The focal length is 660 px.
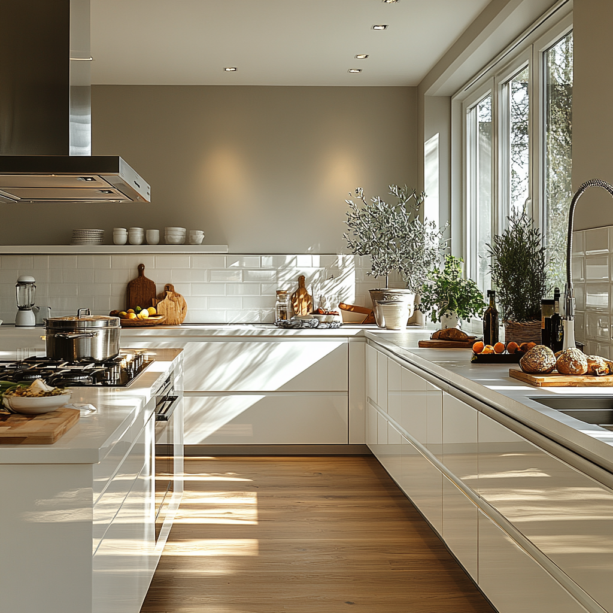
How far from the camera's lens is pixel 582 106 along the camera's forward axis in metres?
2.68

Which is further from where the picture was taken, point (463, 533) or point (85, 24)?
point (85, 24)

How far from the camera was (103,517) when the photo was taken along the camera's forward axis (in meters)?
1.54

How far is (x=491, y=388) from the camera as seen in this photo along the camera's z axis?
200 centimetres

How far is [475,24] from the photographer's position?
12.5 feet

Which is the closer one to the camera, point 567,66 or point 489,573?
point 489,573

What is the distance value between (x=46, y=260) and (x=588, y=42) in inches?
160

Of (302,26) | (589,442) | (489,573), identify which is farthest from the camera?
(302,26)

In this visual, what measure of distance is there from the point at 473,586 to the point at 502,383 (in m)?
1.01

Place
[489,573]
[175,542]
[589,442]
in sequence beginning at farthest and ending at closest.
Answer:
[175,542] → [489,573] → [589,442]

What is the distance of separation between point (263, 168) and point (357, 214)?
33.0 inches

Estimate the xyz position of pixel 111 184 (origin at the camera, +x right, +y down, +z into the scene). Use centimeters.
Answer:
(-90, -56, 306)

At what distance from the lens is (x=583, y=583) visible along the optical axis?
1.41m

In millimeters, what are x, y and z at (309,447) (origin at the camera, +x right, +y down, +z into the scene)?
(19, 985, 4613)

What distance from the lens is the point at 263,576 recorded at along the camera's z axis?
2.70 metres

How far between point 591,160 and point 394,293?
2.04 m

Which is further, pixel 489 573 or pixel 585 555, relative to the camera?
pixel 489 573

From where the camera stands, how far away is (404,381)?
332 cm

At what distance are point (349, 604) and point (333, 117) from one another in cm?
382

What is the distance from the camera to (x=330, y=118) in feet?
17.2

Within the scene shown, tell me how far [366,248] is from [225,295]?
1.26m

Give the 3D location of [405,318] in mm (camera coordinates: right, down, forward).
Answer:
(675, 80, 4500)

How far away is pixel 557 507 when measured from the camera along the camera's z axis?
1.56 meters
